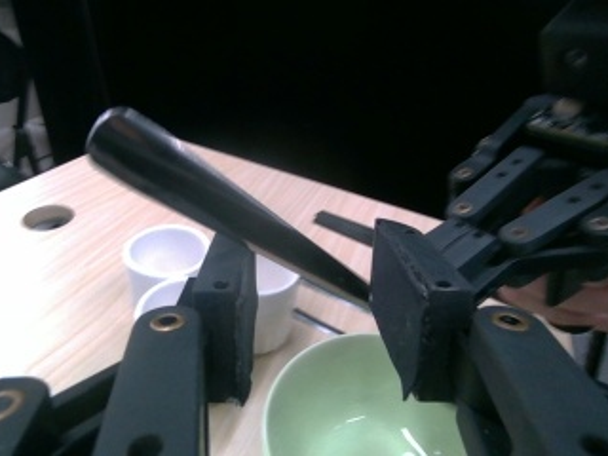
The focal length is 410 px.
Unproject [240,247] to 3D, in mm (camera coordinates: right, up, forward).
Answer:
(-14, -4, 86)

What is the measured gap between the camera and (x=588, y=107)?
16.7 cm

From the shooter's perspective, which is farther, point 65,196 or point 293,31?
point 293,31

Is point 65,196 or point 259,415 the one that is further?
point 65,196

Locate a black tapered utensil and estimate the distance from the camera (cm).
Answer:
[187, 179], 6.5 cm

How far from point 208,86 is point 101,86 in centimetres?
47.3

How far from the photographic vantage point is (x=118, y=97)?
4.631 feet

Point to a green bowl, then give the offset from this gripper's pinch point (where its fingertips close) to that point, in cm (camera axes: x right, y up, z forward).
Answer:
(348, 407), offset (2.5, -10.2, 13.8)

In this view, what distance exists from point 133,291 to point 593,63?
29.0cm

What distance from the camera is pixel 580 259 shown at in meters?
0.134

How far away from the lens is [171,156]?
6.2cm

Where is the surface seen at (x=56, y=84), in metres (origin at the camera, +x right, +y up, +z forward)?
(-0.799, 0.463, 1.267)

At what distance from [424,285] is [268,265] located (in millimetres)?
252

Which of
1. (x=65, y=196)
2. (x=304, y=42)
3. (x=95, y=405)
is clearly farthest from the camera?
(x=304, y=42)

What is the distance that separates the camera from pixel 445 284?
76 mm

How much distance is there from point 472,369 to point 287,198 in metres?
0.463

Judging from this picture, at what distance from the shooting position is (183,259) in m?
0.327

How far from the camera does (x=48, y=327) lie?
30.9 cm

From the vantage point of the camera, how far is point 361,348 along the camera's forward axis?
246mm
